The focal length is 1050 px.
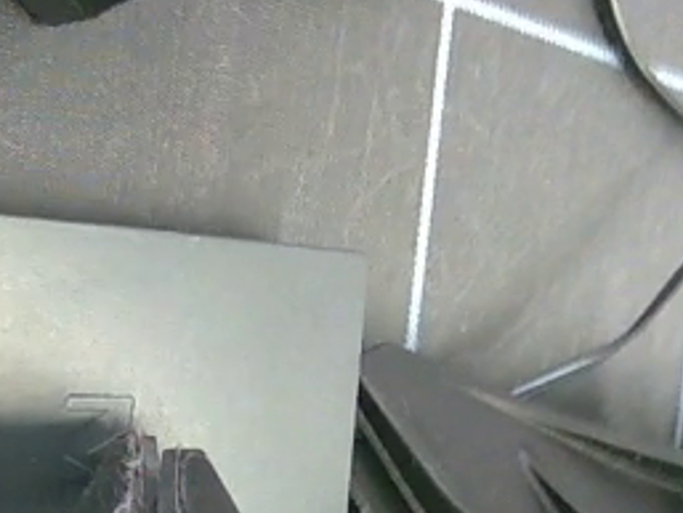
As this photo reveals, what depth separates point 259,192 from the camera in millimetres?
194

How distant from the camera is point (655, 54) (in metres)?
0.275

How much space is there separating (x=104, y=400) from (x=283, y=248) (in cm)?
4.1

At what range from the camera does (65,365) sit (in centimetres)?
14.5

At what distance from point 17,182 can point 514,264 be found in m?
0.121

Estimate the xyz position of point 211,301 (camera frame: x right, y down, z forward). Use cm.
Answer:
(-2.1, 0.7, 16.3)

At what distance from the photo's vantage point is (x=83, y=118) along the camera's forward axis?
16.9cm

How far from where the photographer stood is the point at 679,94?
11.11 inches

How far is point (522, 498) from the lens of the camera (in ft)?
0.618

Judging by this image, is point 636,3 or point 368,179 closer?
point 368,179

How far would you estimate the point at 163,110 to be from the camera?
18.0cm

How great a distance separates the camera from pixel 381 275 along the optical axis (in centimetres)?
21.5

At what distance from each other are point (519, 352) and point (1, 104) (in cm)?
13.4

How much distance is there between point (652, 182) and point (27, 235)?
0.180 m

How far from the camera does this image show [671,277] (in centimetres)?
28.3

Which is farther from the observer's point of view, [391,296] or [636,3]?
[636,3]

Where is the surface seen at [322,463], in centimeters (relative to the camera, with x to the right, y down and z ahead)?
(-0.3, 3.5, 17.6)

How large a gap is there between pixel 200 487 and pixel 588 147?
16.4cm

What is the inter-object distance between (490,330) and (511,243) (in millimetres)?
20

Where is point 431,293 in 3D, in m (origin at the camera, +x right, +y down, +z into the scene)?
(0.018, 0.008, 0.225)
